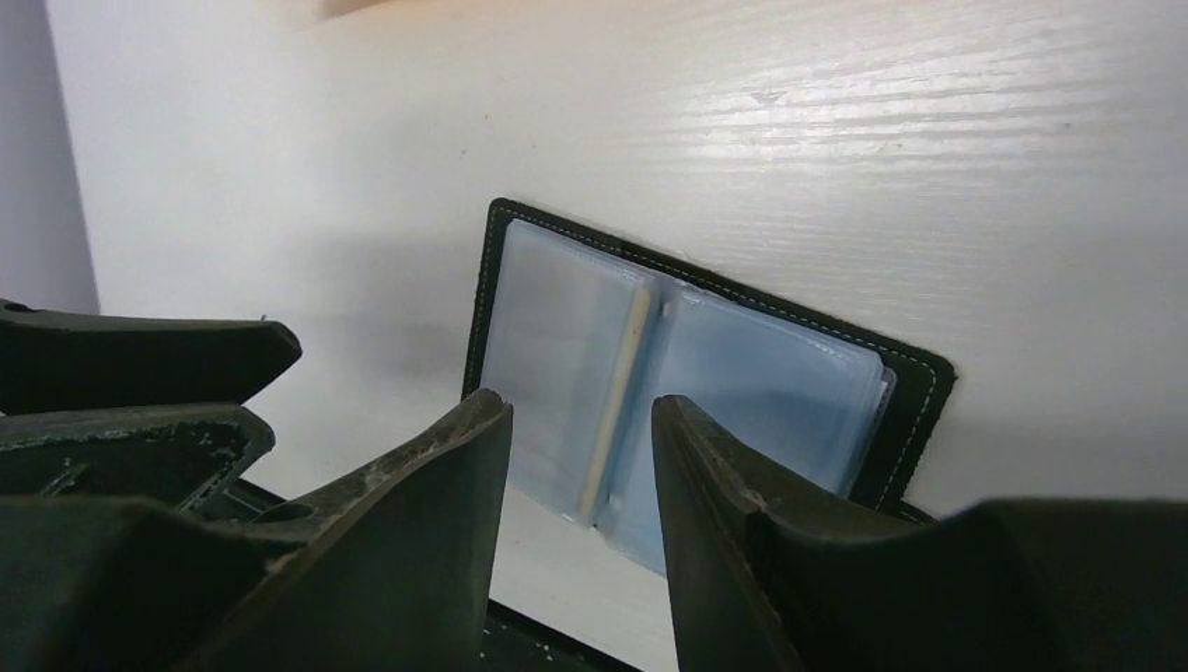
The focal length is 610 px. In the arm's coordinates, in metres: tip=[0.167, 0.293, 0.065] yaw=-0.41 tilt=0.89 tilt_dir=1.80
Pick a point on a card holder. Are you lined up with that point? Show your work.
Card holder: pixel (612, 328)
Spot straight below the gripper: (673, 367)
Gap right in the image ≈ -0.022 m
Gap up in the image ≈ 0.010 m
Image right, in the arm's axes = (cos(yaw), sin(yaw)) = (cos(-0.41), sin(-0.41)) = (0.917, -0.399)
Image up, in the arm's axes = (-sin(yaw), cos(yaw)) = (0.399, 0.917)
Move = gap right * image right + gap up * image up = -0.022 * (0.917, -0.399) + 0.010 * (0.399, 0.917) = (-0.016, 0.018) m
Target = tip + move = (0.167, 0.293) + (-0.016, 0.018) = (0.151, 0.311) m
Length of the move = sqrt((-0.016)^2 + 0.018^2) = 0.024 m
Lined up (within 0.02 m)? 0.024 >= 0.02, so no
